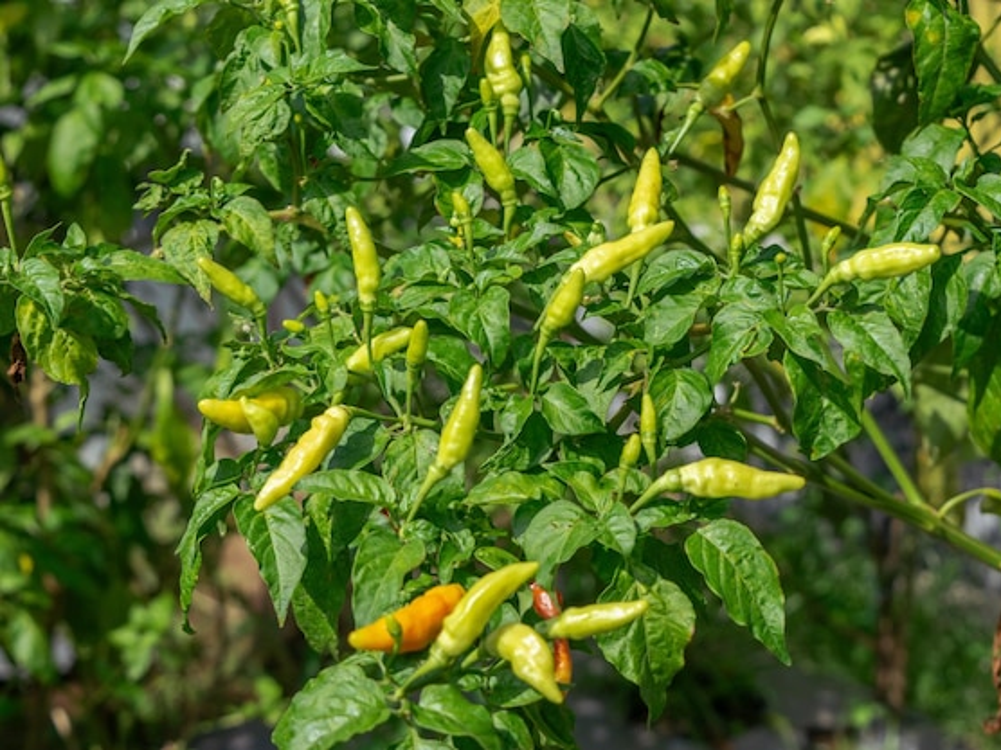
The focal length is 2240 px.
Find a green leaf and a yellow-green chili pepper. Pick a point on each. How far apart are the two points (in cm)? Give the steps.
Green leaf: at (994, 385), depth ≈ 84.0 cm
Yellow-green chili pepper: at (721, 482), depth ≈ 69.2 cm
Offset across the image ≈ 11.7 cm
Depth offset = 84.0 - 69.2 = 14.8 cm
Straight-line distance = √(offset across the image² + depth offset²) = √(11.7² + 14.8²) = 18.9 cm
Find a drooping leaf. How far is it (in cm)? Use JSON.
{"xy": [649, 635], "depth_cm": 69.6}
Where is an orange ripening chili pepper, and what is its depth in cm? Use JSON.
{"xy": [409, 623], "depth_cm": 67.0}
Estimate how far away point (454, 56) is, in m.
0.83
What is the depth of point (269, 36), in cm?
82.2
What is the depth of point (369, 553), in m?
0.69
